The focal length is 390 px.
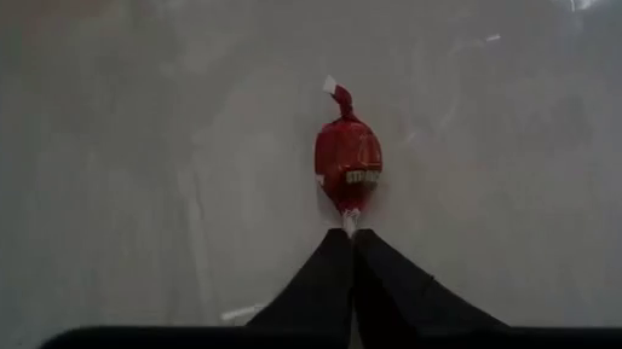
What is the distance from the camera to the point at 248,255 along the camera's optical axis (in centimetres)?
10.2

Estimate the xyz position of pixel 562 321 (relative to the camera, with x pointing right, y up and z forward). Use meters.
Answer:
(0.060, -0.035, 0.093)

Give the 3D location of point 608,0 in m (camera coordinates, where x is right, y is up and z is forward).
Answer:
(0.098, 0.057, 0.128)

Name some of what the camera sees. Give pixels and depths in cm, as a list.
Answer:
- red-wrapped lollipop [347, 161]: 10.3 cm

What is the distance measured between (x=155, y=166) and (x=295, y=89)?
0.047 m

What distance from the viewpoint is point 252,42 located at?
12.8 cm

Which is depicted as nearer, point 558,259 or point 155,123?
point 558,259

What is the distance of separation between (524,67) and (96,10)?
0.469ft

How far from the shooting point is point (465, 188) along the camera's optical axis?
0.106 meters

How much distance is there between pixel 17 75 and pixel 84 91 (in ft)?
0.081

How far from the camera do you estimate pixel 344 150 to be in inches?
4.13

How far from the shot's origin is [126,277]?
0.332 ft

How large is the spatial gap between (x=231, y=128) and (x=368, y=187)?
1.73 inches

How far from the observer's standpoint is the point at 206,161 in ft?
0.369

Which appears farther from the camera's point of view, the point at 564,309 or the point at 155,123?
the point at 155,123

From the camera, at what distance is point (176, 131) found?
0.383 ft

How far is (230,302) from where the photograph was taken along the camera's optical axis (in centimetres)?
9.8
